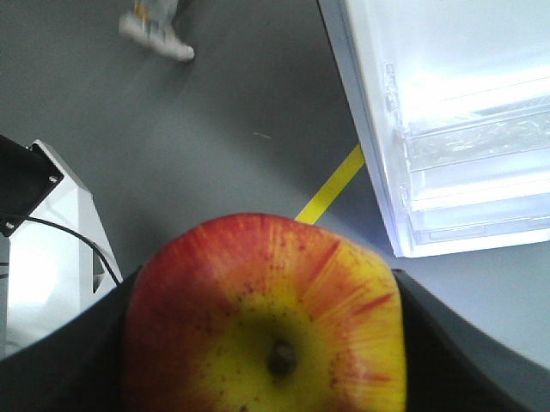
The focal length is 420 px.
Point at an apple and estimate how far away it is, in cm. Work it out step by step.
Location: (260, 312)
Endpoints: (127, 312), (400, 312)
Size in the image = 400 - 127 = 273 px
Physical size ≈ 5.8 cm
Depth = focal length * physical size / size in the image = 420 * 5.8 / 273 = 8.9 cm
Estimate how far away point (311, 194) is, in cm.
122.4
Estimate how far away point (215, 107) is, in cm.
149.6
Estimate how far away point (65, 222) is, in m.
0.480
